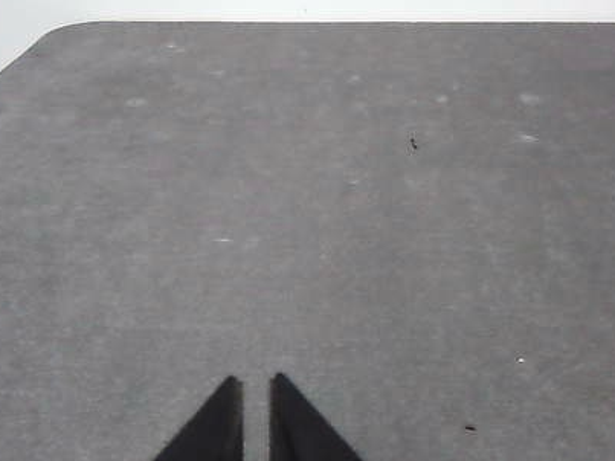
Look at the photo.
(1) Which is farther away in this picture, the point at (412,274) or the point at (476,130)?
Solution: The point at (476,130).
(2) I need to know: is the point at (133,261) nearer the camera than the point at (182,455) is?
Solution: No.
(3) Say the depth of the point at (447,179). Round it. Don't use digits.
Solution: Forty-three centimetres.
